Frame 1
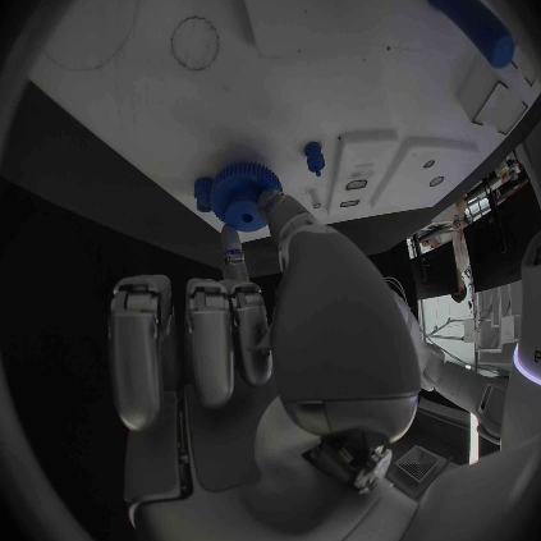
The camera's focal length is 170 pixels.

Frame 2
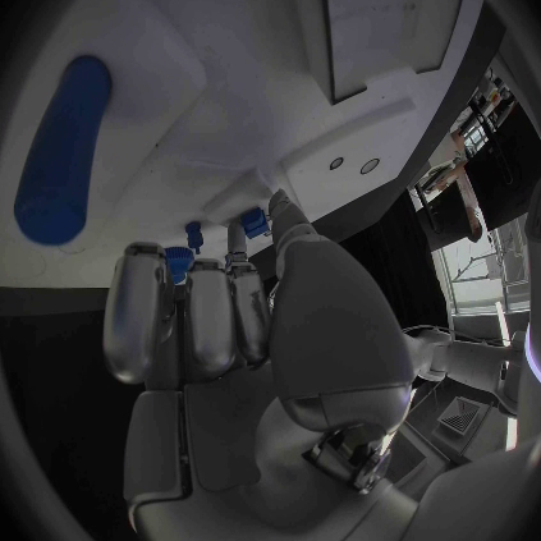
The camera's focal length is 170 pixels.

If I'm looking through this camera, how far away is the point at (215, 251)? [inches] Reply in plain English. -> Somewhere near 8.4 inches.
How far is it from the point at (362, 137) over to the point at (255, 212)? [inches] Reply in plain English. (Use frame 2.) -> About 3.9 inches apart.
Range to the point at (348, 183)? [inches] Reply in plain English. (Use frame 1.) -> About 6.1 inches.
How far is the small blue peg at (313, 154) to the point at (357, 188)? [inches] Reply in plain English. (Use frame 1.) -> They're about 3.1 inches apart.
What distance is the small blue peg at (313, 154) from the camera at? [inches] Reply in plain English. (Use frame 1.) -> I'd estimate 4.6 inches.
